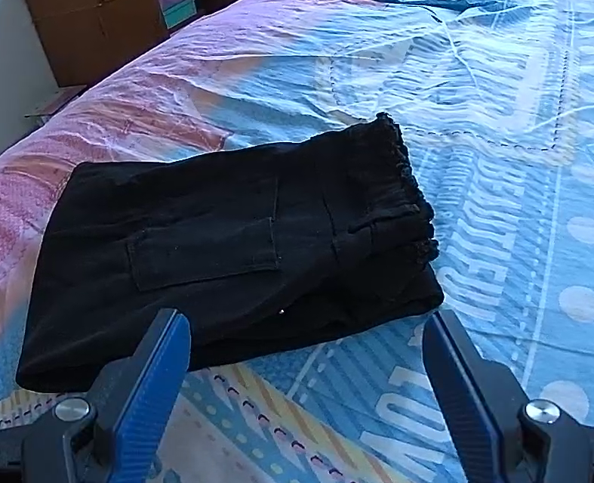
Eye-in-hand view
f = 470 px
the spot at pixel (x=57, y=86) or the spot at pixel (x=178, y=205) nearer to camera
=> The spot at pixel (x=178, y=205).
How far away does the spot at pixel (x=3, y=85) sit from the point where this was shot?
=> Approximately 1.747 metres.
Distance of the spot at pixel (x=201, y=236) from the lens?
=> Approximately 0.317 metres.
